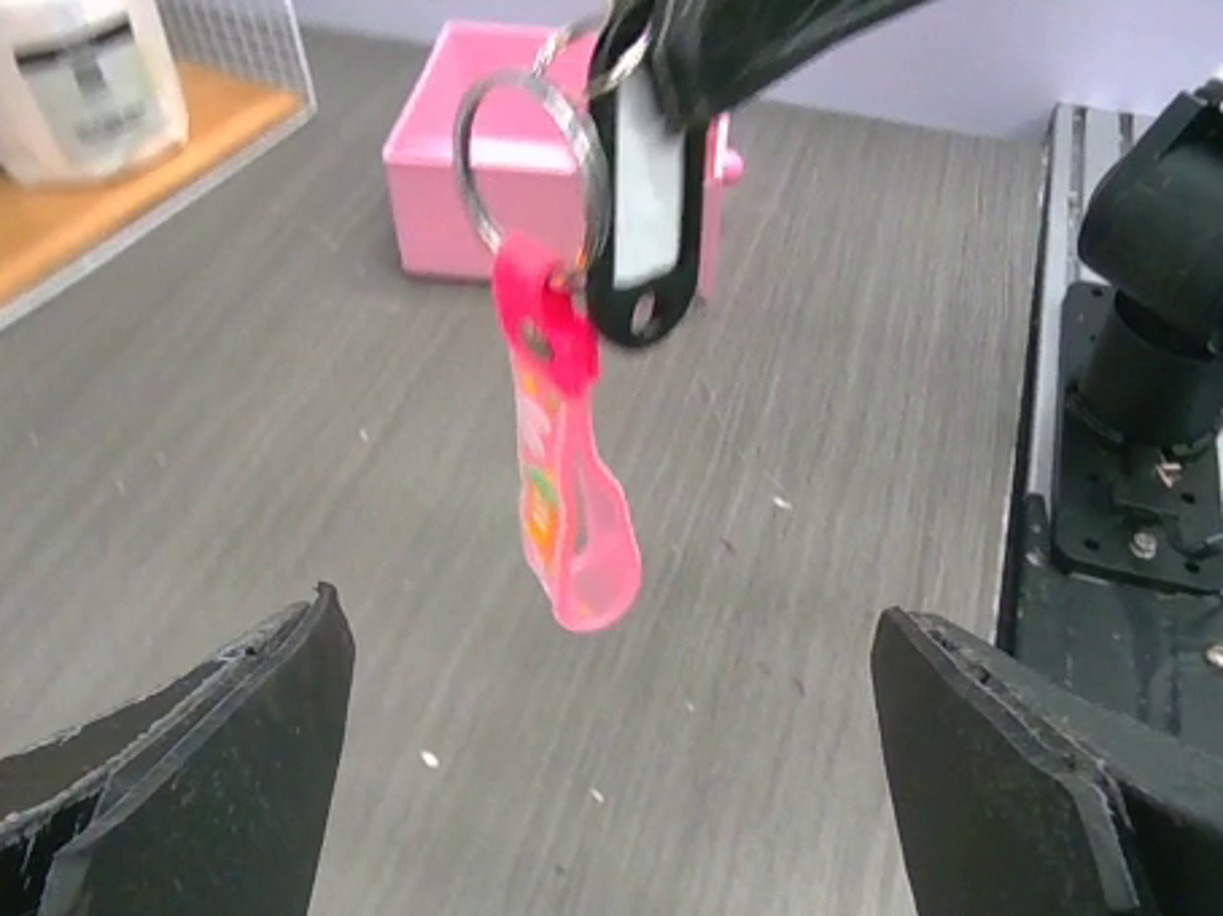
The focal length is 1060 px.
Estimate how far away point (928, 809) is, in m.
0.125
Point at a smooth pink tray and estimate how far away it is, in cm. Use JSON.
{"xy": [445, 246], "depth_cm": 54.6}
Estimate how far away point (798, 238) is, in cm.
59.9
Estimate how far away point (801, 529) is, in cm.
45.3
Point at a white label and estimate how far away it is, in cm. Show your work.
Position in the image: (87, 82)
Opposite edges: (71, 37), (118, 167)
Span in the image = √((118 - 71)² + (167 - 37)²) = 138 px
Physical span ≈ 7.0 cm
Distance = focal length · physical span / span in the image = 1060 · 7.0 / 138 = 53.8 cm
